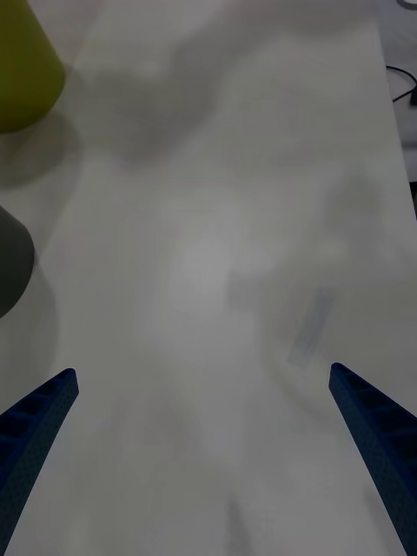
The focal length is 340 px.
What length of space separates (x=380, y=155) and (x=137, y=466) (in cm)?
40.8

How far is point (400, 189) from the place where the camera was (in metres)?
0.355

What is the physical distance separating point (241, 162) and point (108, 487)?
37.2 centimetres

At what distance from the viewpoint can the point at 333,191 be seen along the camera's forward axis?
0.369m

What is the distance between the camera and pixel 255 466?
301mm

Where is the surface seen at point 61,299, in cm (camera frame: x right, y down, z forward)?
(-17.1, 2.3, 39.8)

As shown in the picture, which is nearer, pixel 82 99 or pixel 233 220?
pixel 233 220

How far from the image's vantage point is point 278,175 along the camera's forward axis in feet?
1.279

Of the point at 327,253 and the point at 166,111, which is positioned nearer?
the point at 327,253

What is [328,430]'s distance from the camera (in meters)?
0.299

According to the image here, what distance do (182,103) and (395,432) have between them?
17.80 inches

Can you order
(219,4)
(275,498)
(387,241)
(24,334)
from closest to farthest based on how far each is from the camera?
1. (275,498)
2. (387,241)
3. (24,334)
4. (219,4)

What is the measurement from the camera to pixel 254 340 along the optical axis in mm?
337

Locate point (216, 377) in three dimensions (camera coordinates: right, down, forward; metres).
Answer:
(0.009, 0.096, 0.334)

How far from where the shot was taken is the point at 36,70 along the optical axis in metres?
0.446

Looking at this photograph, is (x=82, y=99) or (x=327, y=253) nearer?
(x=327, y=253)

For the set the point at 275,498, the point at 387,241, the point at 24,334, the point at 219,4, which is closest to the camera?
the point at 275,498

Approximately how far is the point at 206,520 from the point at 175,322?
18.1cm

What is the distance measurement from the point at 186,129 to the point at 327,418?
1.201 ft

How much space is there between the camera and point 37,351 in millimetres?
386

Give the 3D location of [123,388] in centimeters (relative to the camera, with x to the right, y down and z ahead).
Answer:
(-8.5, 11.2, 34.9)

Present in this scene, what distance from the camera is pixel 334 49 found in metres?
0.426

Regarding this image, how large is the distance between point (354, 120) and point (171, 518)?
45.3 cm
